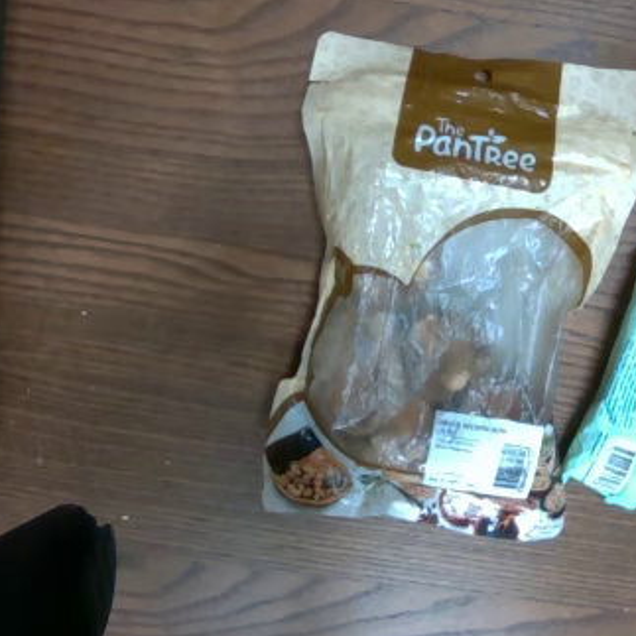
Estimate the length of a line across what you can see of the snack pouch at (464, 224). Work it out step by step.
Physical size ≈ 21.4 cm
Edge pixels: (427, 522), (485, 62)
Apparent size = √((485 - 427)² + (522 - 62)²) = 464 px
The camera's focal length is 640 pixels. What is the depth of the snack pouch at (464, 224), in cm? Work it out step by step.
Depth = focal length × physical size / apparent size = 640 × 21.4 / 464 = 29.5 cm
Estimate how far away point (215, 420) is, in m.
0.32
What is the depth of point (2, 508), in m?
0.32
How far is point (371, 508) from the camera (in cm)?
30.4
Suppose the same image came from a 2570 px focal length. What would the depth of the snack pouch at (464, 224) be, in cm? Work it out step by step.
Depth = focal length × physical size / apparent size = 2570 × 21.4 / 464 = 118.5 cm
